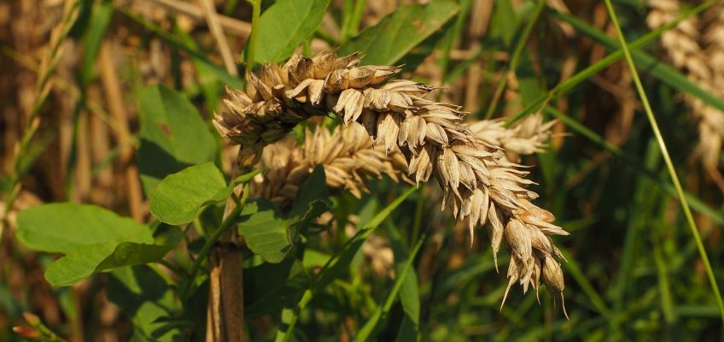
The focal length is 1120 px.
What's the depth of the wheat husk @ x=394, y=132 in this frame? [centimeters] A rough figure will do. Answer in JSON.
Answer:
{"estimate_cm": 22}
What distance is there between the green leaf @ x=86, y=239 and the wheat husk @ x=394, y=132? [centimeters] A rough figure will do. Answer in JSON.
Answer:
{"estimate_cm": 10}
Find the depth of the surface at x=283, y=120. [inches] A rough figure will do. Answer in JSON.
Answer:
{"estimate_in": 9}
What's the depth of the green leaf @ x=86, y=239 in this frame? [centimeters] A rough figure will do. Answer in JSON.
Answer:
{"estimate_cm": 28}
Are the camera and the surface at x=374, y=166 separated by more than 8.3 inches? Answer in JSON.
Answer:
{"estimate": true}
